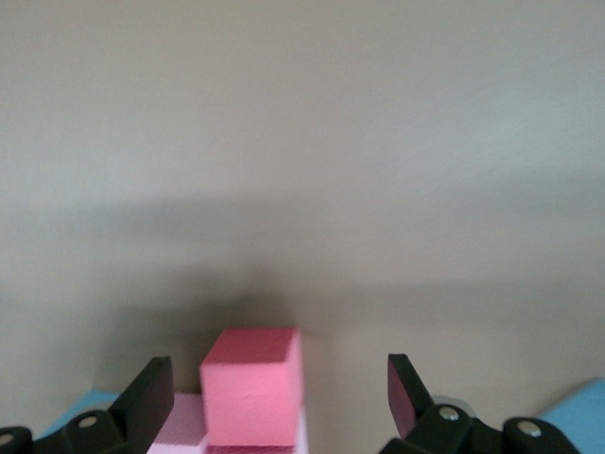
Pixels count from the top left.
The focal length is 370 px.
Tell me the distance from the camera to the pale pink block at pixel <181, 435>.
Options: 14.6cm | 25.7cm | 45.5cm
25.7cm
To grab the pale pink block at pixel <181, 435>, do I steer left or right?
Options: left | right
left
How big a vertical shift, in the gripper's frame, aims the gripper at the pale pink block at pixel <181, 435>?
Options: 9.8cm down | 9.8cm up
9.8cm down
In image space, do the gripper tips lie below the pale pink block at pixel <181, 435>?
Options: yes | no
no
